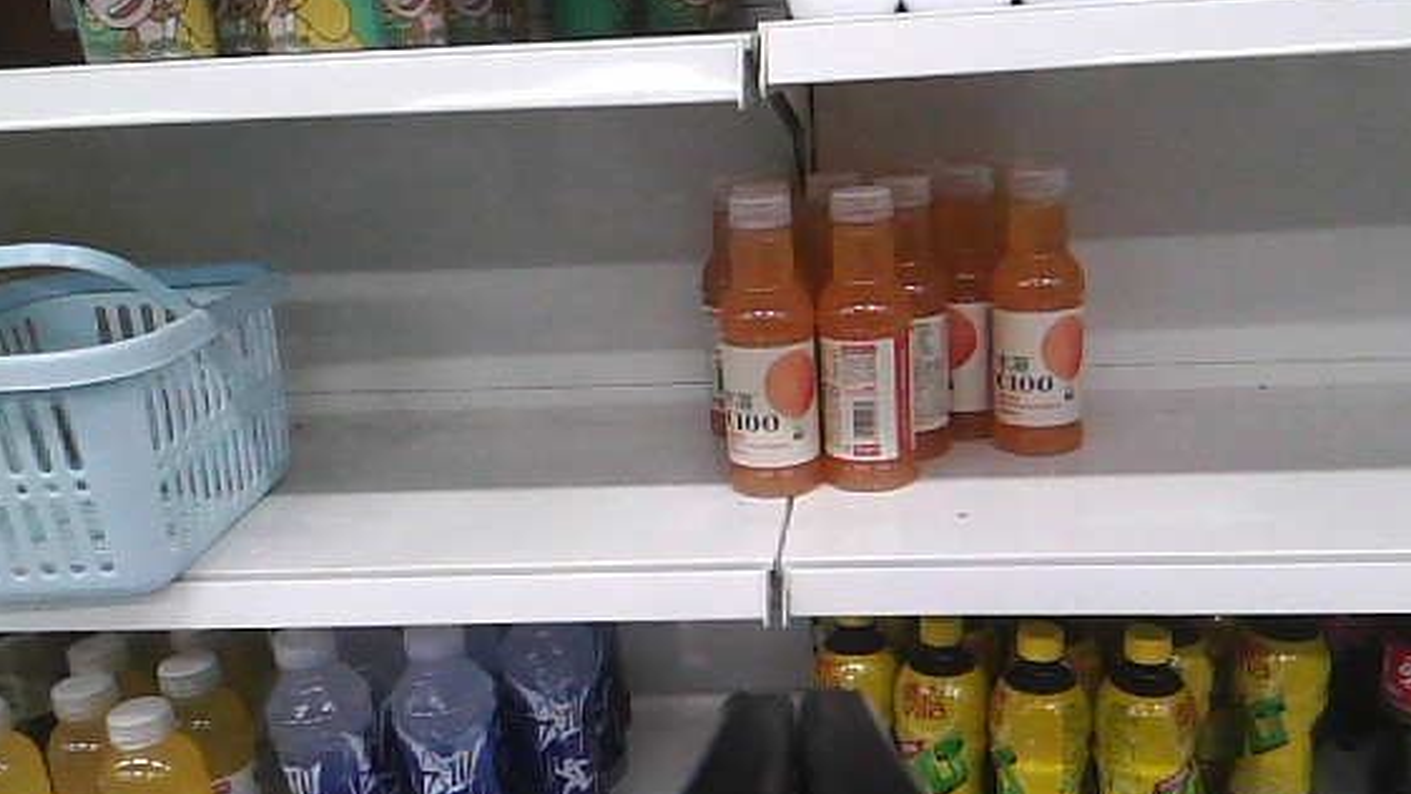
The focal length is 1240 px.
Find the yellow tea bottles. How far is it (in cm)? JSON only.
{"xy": [1045, 760], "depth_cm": 82.8}
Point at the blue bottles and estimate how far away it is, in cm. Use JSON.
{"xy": [443, 775], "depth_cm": 87.3}
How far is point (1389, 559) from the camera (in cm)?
69.2
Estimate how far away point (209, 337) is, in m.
0.749
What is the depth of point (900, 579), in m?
0.723
